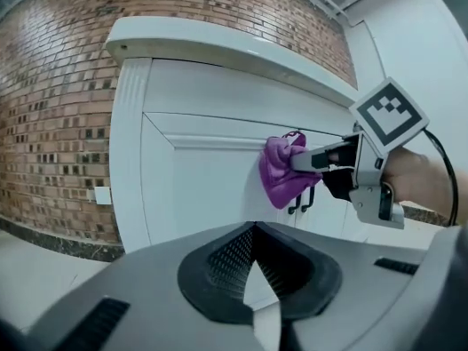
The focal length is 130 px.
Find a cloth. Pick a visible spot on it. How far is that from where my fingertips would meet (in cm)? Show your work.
Where the fingertips would meet: at (263, 220), depth ≈ 11.0 cm
Cloth: at (283, 184), depth ≈ 21.1 cm
Ahead = object depth − fingertip depth = 21.1 − 11.0 = 10.1 cm
Right of the fingertips ≈ 3.9 cm
Down from the fingertips ≈ -1.2 cm
Straight-line distance = √(ahead² + right² + down²) = √(10.1² + 3.9² + (-1.2)²) = 10.9 cm
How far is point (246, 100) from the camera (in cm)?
22.1
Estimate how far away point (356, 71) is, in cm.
127.8
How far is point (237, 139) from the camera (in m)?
0.219
